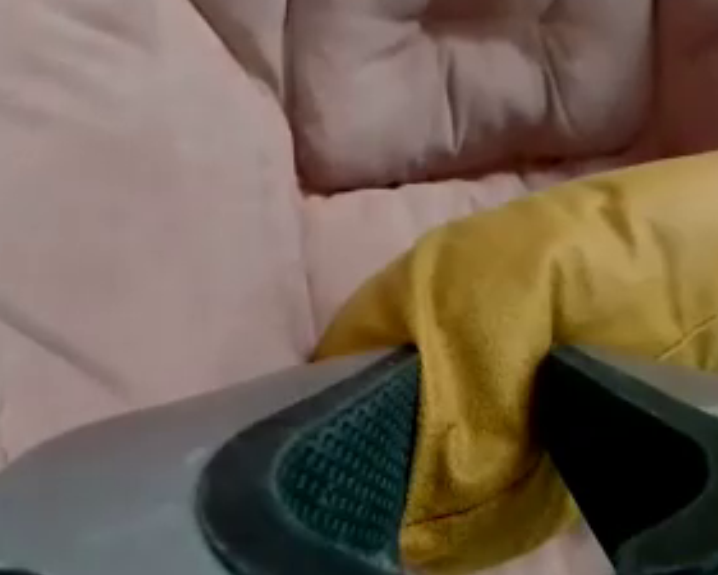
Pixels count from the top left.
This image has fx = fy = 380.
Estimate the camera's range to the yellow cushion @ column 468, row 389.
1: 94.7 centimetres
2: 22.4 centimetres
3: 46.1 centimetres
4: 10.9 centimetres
4
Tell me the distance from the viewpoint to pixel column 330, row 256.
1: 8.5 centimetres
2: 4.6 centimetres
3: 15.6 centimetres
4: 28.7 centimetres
4
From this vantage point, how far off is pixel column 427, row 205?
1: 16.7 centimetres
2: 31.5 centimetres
2
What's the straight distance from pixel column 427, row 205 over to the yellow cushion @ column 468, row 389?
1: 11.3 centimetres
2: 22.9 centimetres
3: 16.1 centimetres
2
